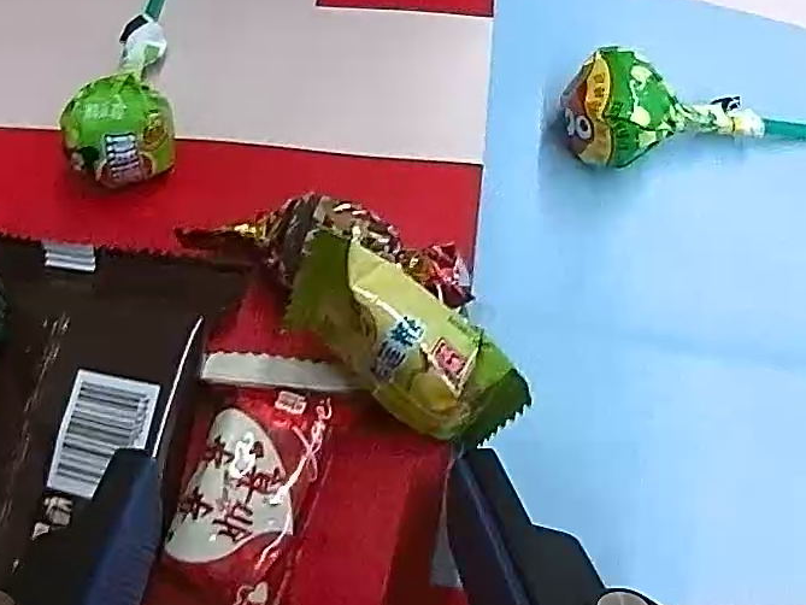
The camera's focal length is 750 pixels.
Question: Looking from the camera, should the label 'the green packet located at (423, 359) is on the left of the barcode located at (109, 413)' be rejected?
Answer: Yes.

Question: If this photo were flipped left to right, would the barcode appear to the left or right of the green packet located at (423, 359)?
Answer: Right.

